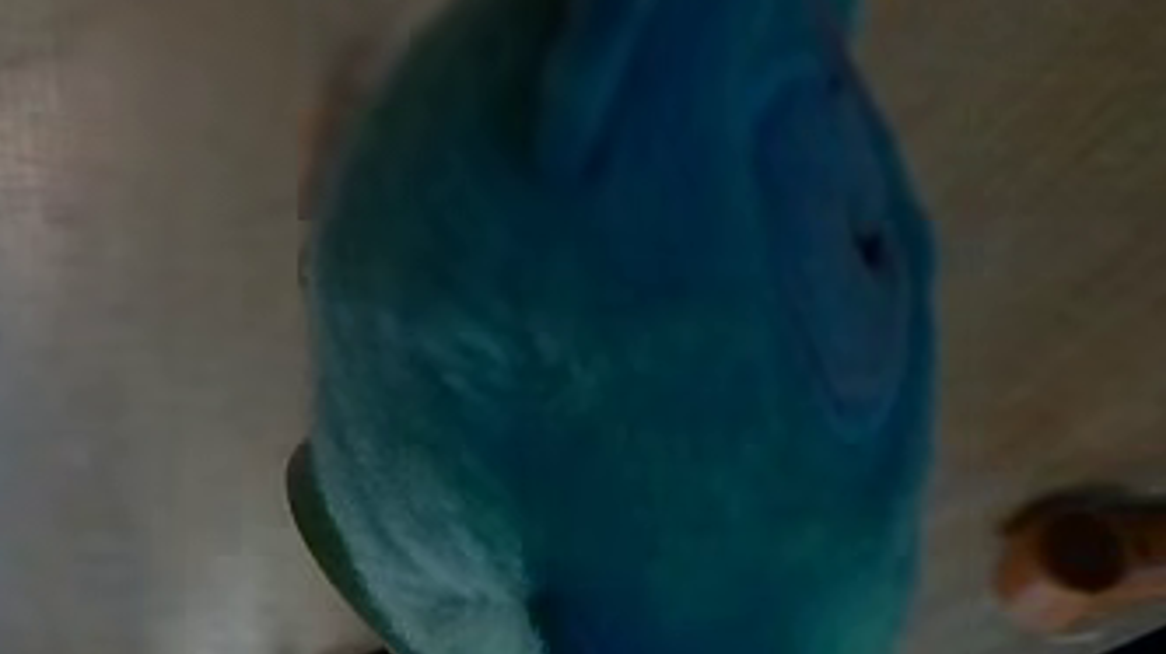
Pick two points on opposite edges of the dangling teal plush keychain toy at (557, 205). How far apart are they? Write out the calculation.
Actual size ≈ 3.6 cm
Edges: (326, 186), (926, 236)
Apparent size = √((926 - 326)² + (236 - 186)²) = 602 px
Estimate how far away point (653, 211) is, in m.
0.070
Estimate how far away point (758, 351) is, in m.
0.072
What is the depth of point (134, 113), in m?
0.266
